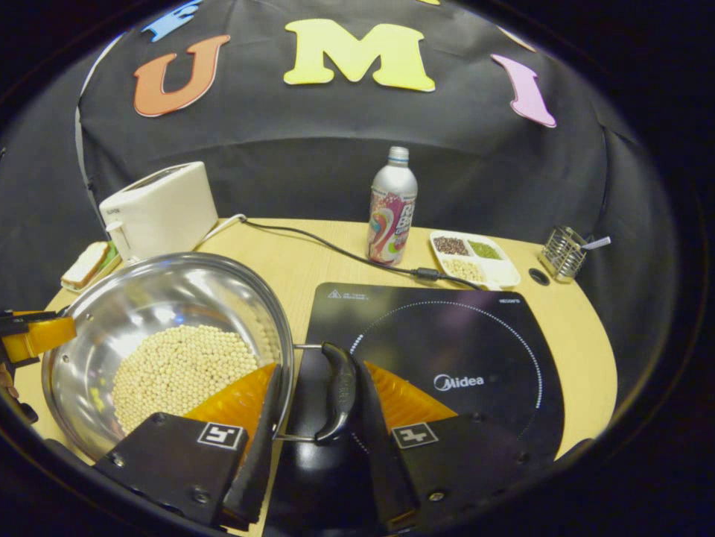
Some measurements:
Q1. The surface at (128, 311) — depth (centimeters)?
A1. 17.0 centimetres

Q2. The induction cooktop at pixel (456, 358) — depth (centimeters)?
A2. 20.6 centimetres

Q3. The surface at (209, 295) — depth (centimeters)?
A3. 20.1 centimetres

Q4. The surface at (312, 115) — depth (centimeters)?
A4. 43.6 centimetres

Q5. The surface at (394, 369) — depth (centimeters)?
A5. 19.3 centimetres

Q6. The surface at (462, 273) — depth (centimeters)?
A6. 37.2 centimetres

